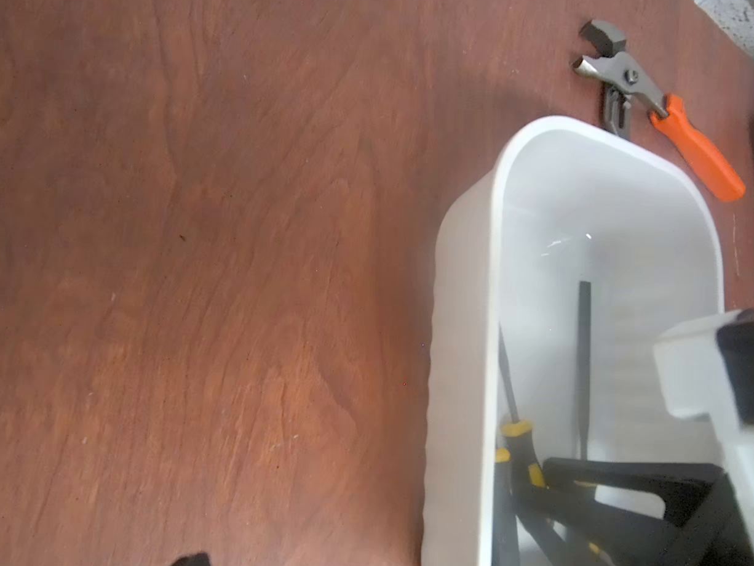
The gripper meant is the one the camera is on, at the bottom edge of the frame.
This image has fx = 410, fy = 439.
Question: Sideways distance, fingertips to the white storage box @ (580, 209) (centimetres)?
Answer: right 11.7

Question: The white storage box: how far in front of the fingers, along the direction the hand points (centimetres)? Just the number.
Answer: 19.8

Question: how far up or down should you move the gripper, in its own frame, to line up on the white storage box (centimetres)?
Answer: up 3.1

